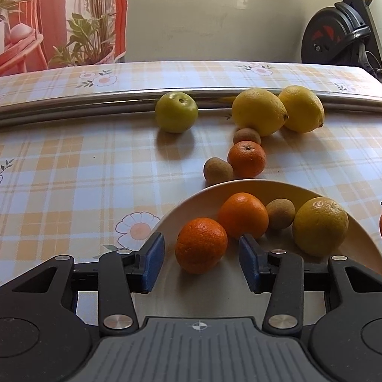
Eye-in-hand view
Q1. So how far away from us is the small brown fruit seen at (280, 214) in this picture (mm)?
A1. 219

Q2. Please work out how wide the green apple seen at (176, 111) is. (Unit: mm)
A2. 47

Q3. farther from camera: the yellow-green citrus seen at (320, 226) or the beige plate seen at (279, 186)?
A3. beige plate

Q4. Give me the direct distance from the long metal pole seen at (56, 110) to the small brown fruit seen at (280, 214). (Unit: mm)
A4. 277

